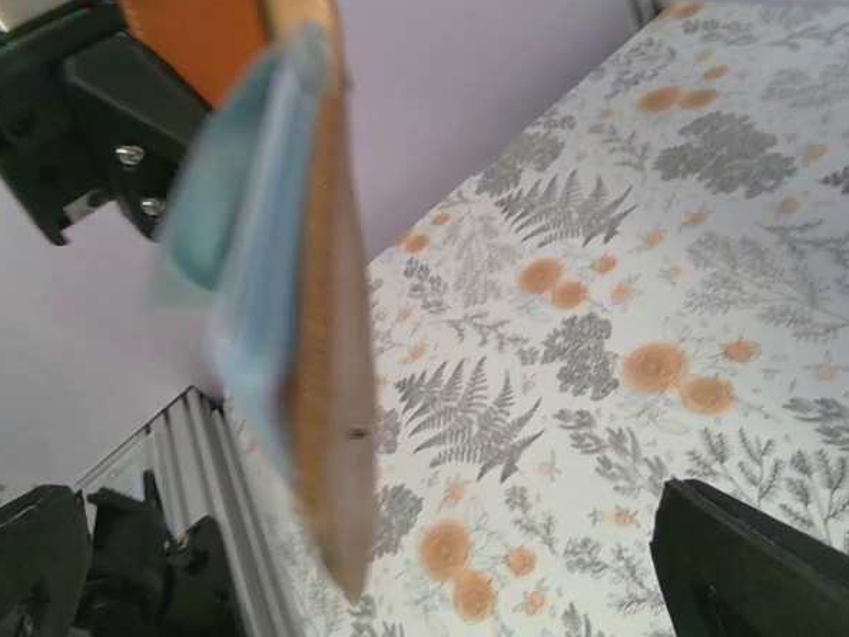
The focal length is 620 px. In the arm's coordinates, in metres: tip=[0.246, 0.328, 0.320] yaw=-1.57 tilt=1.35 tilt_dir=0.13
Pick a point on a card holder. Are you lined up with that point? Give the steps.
Card holder: pixel (327, 322)
Going straight down, the gripper lands at: (375, 517)
Error right in the picture ≈ 0.012 m (measured in the arm's xy plane; from this camera angle, the point appears left of the landing spot)
Error up in the picture ≈ 0.008 m
Picture right, in the arm's axes = (cos(yaw), sin(yaw)) = (cos(-1.57), sin(-1.57)) = (0.001, -1.000)
Picture up, in the arm's axes = (-sin(yaw), cos(yaw)) = (1.000, 0.001)
Move = error right × picture right + error up × picture up = 0.012 × (0.001, -1.000) + 0.008 × (1.000, 0.001) = (0.008, -0.012) m
Goal = tip + move = (0.246, 0.328) + (0.008, -0.012) = (0.254, 0.316) m
Length of the move = √(0.008² + (-0.012)²) = 0.014 m
Lined up (within 0.02 m)? 0.014 < 0.02, so yes
